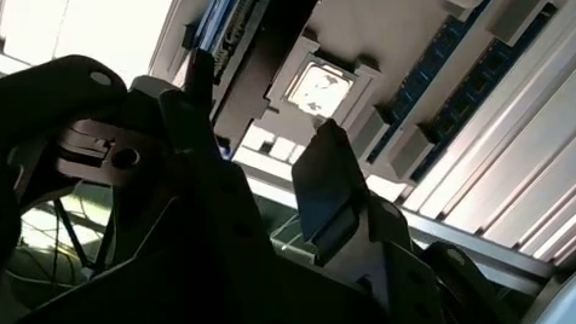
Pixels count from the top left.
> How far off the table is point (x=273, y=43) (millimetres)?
156 mm
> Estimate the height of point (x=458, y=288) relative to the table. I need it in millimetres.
229 mm
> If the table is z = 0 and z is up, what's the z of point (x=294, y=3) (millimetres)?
156 mm
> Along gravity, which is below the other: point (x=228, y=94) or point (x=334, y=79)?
point (x=334, y=79)
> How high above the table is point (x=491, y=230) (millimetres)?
0 mm
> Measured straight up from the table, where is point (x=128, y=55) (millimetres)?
0 mm
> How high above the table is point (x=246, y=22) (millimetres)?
154 mm
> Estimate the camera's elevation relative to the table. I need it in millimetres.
305 mm
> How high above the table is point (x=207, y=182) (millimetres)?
232 mm
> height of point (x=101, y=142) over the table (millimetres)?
217 mm
